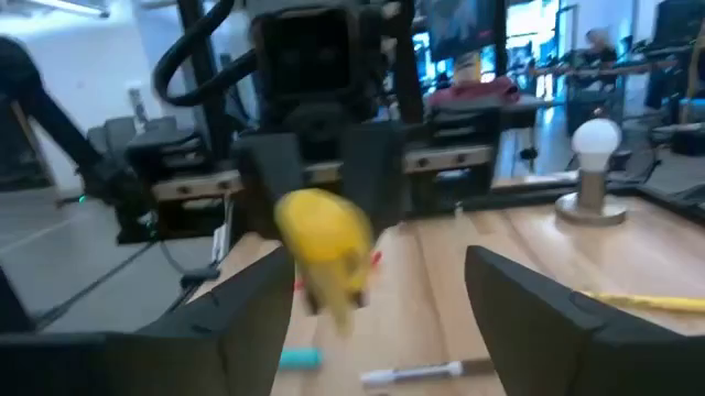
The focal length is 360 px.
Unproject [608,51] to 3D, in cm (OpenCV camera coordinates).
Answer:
(301.7, -174.6, 412.5)

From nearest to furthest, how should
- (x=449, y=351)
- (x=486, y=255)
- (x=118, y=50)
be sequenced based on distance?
(x=486, y=255), (x=449, y=351), (x=118, y=50)

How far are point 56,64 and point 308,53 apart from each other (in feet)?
17.618

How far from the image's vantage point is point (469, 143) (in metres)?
0.189

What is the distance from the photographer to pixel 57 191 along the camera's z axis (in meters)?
4.734

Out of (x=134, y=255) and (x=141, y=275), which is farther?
(x=134, y=255)

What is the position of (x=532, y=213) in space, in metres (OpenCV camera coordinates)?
(0.310, 0.022, 0.603)

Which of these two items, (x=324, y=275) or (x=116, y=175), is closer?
(x=324, y=275)

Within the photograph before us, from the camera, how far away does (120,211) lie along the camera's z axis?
704 millimetres

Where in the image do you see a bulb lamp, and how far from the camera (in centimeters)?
(595, 160), 52.9 centimeters

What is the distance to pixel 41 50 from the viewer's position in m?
4.004

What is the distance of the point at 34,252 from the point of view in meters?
3.146

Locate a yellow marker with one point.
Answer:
(322, 244)

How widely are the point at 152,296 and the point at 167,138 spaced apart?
93.03 inches

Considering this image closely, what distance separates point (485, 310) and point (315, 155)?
11.6 cm

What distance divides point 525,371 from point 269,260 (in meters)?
0.064

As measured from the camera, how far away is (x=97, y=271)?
2614 mm

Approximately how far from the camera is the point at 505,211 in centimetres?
62.9

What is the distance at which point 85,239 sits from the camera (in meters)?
3.322
